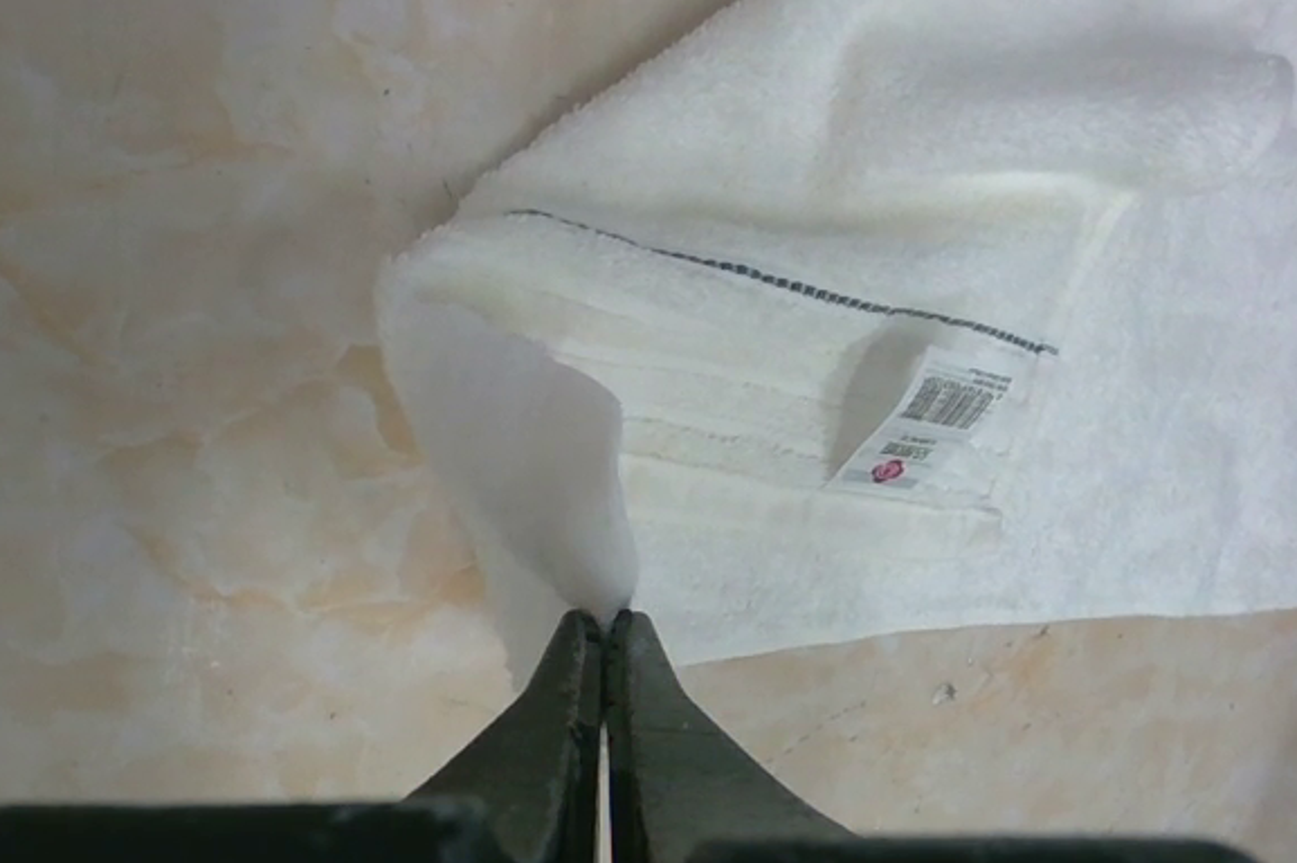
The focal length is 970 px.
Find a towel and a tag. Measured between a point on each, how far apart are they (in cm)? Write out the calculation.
Towel: at (965, 320), depth ~ 26.9 cm
Tag: at (958, 383), depth ~ 27.3 cm
Difference across the image ~ 1.7 cm
Depth difference = 27.3 - 26.9 = 0.4 cm
Distance = sqrt(difference across the image**2 + depth difference**2) = sqrt(1.7**2 + 0.4**2) = 1.7 cm
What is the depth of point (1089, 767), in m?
0.37
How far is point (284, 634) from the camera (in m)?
0.23
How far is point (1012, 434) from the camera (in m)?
0.29
